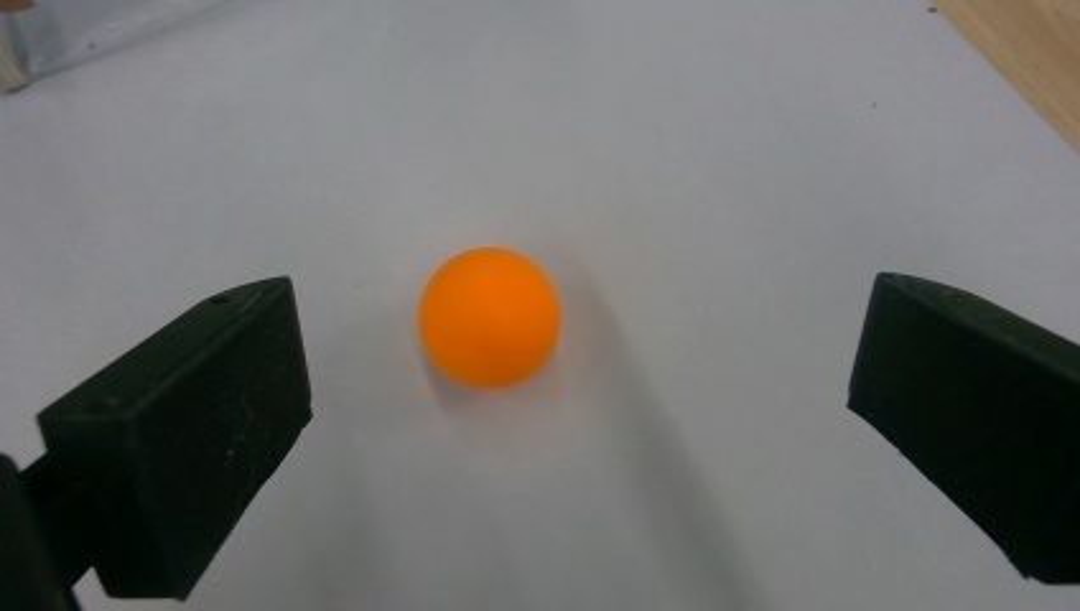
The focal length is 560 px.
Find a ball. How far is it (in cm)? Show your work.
Position in the image: (492, 314)
Opposite edges: (419, 318), (561, 318)
Apparent span = 561 - 419 = 142 px
Physical span ≈ 3.9 cm
Distance from the camera = focal length × physical span / apparent span = 560 × 3.9 / 142 = 15.4 cm
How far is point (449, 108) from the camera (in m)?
0.21
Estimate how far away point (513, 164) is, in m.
0.20
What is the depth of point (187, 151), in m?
0.20
